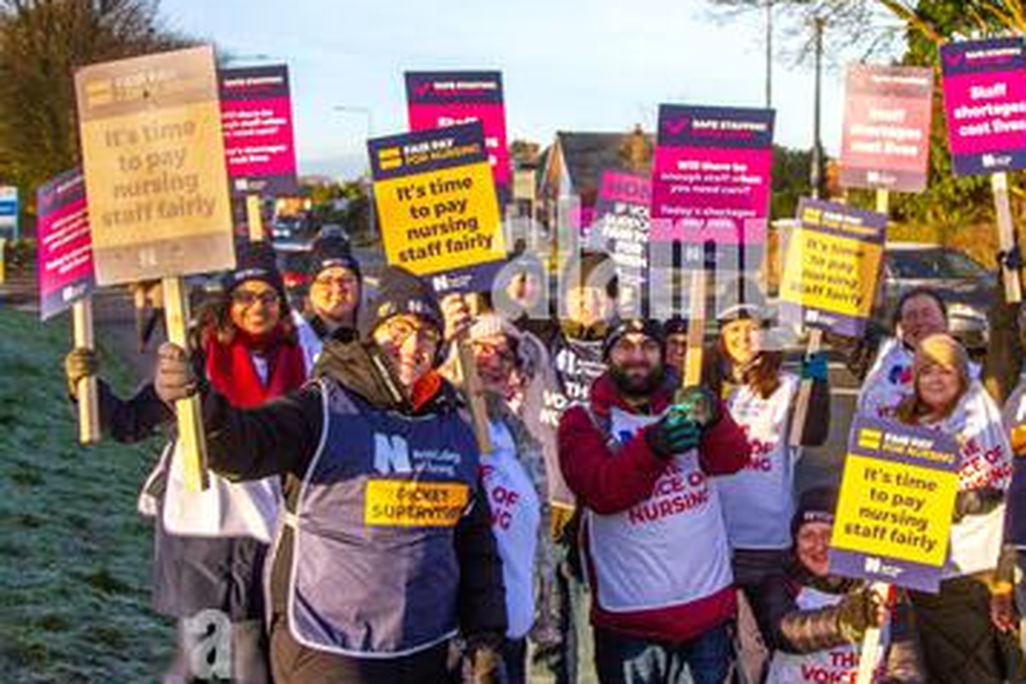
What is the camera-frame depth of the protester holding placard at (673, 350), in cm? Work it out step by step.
Opposite edges: (679, 315), (679, 384)
Physical span across the line of sight ≈ 26.6 cm
Span in the image = 384 − 315 = 69 px
Focal length ≈ 1400 px
Distance = focal length × physical span / span in the image = 1400 × 26.6 / 69 = 539.7 cm
